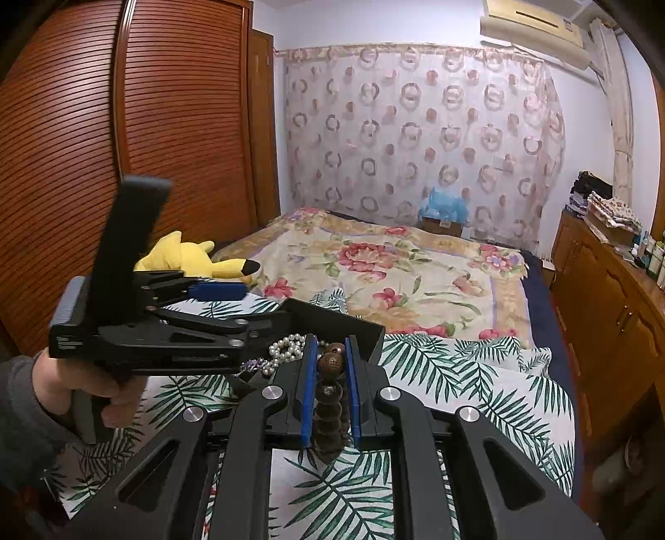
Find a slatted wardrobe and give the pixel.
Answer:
(82, 145)

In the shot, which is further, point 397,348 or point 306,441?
point 397,348

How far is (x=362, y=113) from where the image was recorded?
174.9cm

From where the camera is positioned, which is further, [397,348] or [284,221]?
[284,221]

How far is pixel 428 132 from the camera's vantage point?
1.628 metres

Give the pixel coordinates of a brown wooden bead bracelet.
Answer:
[330,394]

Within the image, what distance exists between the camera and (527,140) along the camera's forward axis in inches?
49.92

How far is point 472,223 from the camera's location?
176.4cm

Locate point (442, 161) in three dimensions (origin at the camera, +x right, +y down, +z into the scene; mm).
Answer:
(826, -824, 1693)

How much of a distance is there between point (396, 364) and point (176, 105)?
1.179 metres

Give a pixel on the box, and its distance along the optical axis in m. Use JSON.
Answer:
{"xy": [332, 317], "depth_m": 0.295}

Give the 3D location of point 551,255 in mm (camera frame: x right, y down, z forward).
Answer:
(1772, -144, 1515)

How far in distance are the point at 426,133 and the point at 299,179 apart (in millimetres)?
1196

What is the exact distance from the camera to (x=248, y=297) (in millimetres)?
411

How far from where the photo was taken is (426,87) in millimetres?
1449

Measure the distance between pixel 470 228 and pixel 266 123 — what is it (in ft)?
6.283

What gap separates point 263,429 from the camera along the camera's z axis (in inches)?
2.38

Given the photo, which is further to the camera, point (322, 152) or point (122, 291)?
point (322, 152)

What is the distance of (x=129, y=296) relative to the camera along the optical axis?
0.104m

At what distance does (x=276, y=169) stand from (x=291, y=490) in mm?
2452
